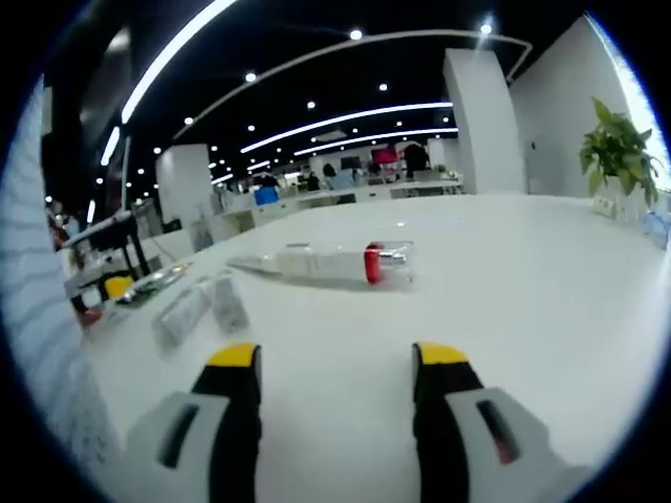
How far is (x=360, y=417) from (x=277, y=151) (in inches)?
243.34

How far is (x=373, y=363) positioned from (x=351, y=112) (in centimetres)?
515.3

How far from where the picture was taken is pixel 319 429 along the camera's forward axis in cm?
8.3

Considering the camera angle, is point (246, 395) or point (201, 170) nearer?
point (246, 395)

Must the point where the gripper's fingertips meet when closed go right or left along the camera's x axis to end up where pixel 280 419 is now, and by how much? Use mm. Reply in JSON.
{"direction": "left", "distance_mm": 42}

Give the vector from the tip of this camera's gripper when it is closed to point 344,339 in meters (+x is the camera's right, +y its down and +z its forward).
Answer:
(-0.006, 0.011, 0.027)

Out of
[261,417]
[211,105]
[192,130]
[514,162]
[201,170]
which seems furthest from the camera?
[201,170]

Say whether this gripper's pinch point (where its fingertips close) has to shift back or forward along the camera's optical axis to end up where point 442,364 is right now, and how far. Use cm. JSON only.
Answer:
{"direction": "back", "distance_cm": 4.8}

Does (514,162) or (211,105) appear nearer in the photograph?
(514,162)

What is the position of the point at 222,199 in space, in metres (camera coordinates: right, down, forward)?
(-2.131, -0.935, 3.617)

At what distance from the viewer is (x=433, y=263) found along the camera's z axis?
0.834ft

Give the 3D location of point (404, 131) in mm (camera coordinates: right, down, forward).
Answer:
(1757, -3113, 4979)

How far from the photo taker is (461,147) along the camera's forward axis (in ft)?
7.83

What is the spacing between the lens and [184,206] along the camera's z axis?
367.8 cm

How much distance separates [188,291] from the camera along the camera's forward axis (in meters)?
0.20

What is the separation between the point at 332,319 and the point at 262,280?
0.15 metres

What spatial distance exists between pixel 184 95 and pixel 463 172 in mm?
4373

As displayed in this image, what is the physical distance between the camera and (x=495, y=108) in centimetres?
166.2

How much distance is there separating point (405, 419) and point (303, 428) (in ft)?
0.17

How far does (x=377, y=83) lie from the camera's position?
10.058 feet

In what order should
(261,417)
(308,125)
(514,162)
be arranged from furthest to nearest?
(308,125), (514,162), (261,417)

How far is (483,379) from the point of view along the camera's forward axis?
88 millimetres

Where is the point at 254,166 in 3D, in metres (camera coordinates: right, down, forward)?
(-2.282, -2.304, 5.419)

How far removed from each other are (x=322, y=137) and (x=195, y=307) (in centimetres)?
585.7

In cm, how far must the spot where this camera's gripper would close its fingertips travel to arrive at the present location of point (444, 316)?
7.8

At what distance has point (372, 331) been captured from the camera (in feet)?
0.52

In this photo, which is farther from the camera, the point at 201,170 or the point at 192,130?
the point at 201,170
